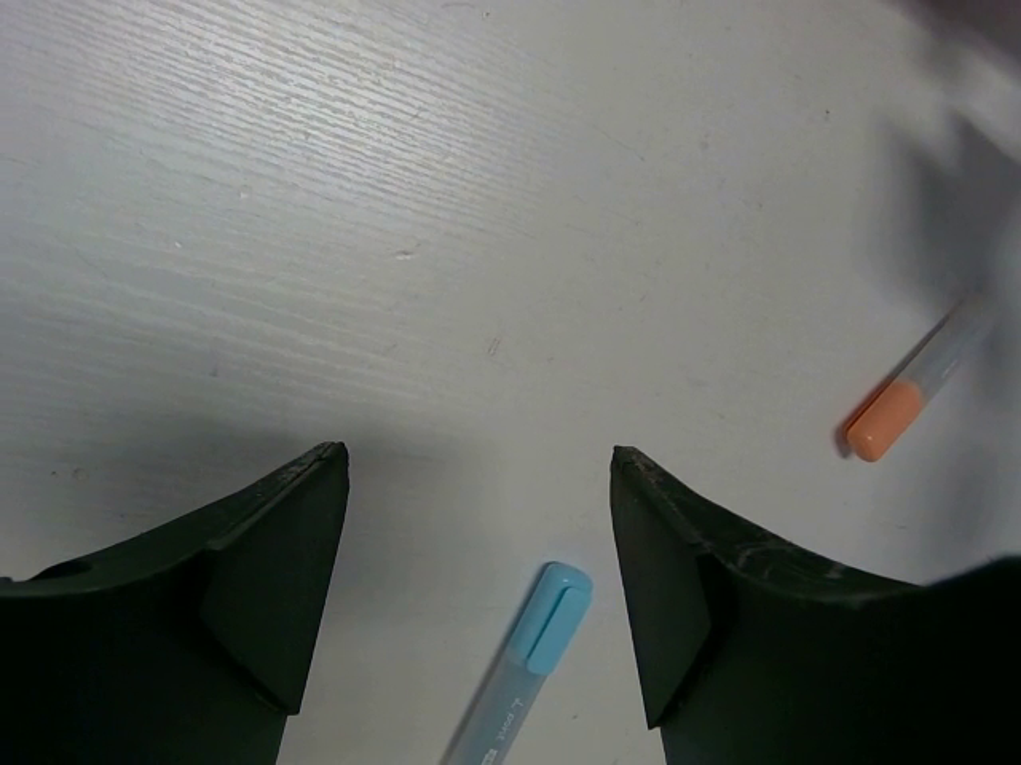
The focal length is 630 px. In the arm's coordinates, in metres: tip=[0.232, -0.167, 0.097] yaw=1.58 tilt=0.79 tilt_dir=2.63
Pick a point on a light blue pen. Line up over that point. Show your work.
Light blue pen: pixel (551, 617)
Going straight down, the gripper lands at: (378, 387)
Offset right in the image ~ 0.065 m
Offset up in the image ~ -0.103 m
Image right, in the arm's axes = (cos(yaw), sin(yaw)) = (cos(1.58), sin(1.58)) = (-0.009, 1.000)
Image up, in the arm's axes = (-sin(yaw), cos(yaw)) = (-1.000, -0.009)
Move = offset right * image right + offset up * image up = 0.065 * (-0.009, 1.000) + (-0.103) * (-1.000, -0.009) = (0.102, 0.066) m
Target = tip + move = (0.232, -0.167) + (0.102, 0.066) = (0.334, -0.101) m
Length of the move = sqrt(0.102**2 + 0.066**2) = 0.121 m
Lined up before moving (within 0.02 m)? 0.121 >= 0.02, so no
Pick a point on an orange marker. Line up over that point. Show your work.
Orange marker: pixel (873, 431)
Going straight down, the gripper lands at: (378, 387)
Offset right in the image ~ 0.255 m
Offset up in the image ~ -0.044 m
Image right, in the arm's axes = (cos(yaw), sin(yaw)) = (cos(1.58), sin(1.58)) = (-0.009, 1.000)
Image up, in the arm's axes = (-sin(yaw), cos(yaw)) = (-1.000, -0.009)
Move = offset right * image right + offset up * image up = 0.255 * (-0.009, 1.000) + (-0.044) * (-1.000, -0.009) = (0.042, 0.255) m
Target = tip + move = (0.232, -0.167) + (0.042, 0.255) = (0.274, 0.088) m
Length of the move = sqrt(0.042**2 + 0.255**2) = 0.258 m
Lined up before moving (within 0.02 m)? 0.258 >= 0.02, so no
